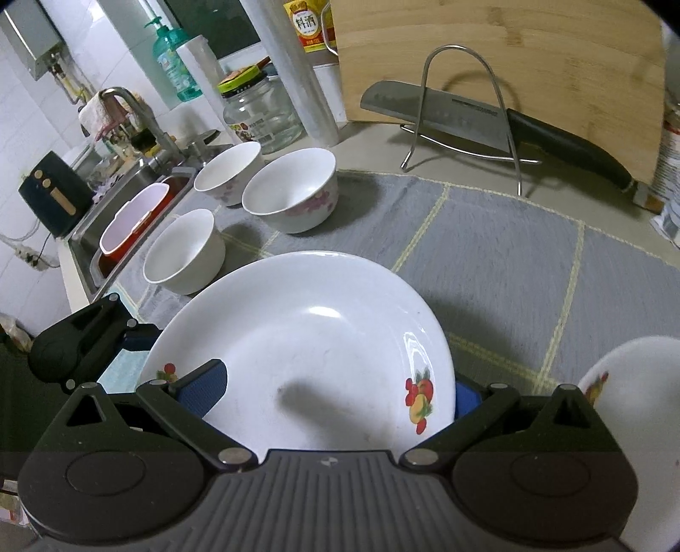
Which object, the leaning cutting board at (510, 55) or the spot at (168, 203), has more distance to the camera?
The spot at (168, 203).
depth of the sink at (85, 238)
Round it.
Approx. 81 centimetres.
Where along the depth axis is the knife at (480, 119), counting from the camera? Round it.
Approx. 24 centimetres.
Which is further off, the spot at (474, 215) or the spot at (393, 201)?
The spot at (393, 201).
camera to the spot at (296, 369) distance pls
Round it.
Approx. 16 centimetres.
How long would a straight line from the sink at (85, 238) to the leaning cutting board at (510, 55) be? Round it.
Approx. 116 centimetres.
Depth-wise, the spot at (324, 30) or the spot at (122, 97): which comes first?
The spot at (324, 30).
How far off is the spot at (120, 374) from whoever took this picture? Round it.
Approx. 32 centimetres.
